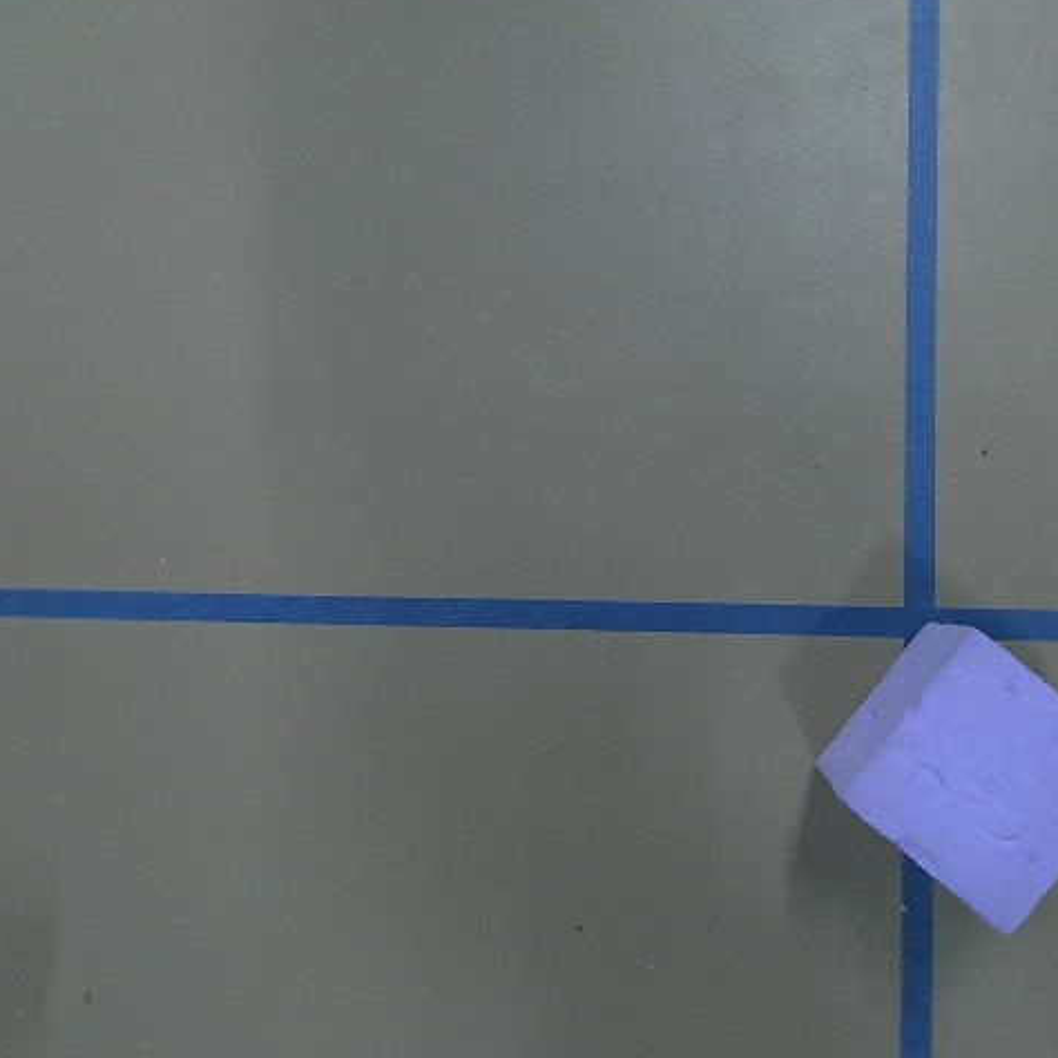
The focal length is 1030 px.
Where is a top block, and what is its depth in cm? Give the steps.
Pixel: (965, 757)
Opposite edges: (909, 853), (1048, 684)
Apparent size = sqrt((1048 - 909)**2 + (853 - 684)**2) = 219 px
Physical size ~ 6.0 cm
Distance = focal length * physical size / apparent size = 1030 * 6.0 / 219 = 28.2 cm
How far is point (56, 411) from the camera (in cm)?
37.2
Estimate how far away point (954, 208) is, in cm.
35.1
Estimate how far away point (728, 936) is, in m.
0.34
